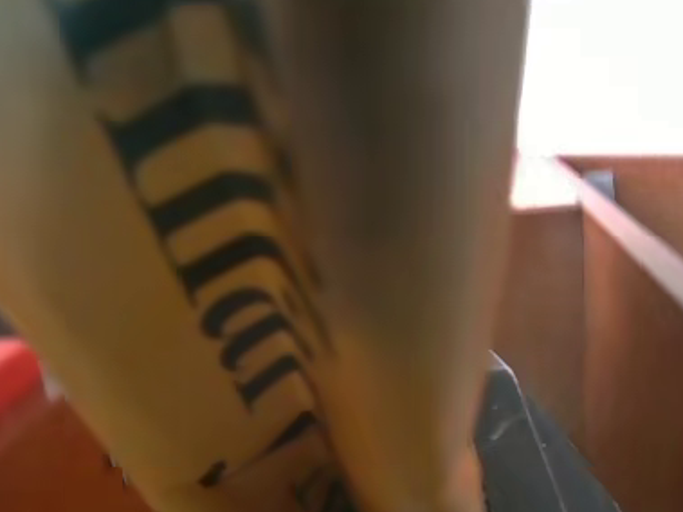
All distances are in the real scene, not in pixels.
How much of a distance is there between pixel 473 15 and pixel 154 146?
0.02 meters

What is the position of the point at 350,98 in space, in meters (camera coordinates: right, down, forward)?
(0.000, -0.009, 0.042)

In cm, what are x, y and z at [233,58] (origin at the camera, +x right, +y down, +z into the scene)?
(-0.6, -1.1, 4.3)

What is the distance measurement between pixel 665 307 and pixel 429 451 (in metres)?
0.13

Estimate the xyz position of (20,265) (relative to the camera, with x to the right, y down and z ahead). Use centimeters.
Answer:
(-2.0, 0.1, 4.3)

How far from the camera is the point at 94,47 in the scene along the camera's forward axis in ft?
0.13

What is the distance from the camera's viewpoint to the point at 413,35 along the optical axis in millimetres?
41

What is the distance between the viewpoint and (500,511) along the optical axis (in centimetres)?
6.4

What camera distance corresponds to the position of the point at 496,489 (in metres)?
0.07

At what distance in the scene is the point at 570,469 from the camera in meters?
0.07

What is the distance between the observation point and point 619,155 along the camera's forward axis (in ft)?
1.24

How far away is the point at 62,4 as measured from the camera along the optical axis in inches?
1.51

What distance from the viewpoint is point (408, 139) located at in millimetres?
43

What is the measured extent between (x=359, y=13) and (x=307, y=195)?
0.01m

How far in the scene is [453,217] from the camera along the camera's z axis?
47 mm

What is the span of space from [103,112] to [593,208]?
0.759 ft
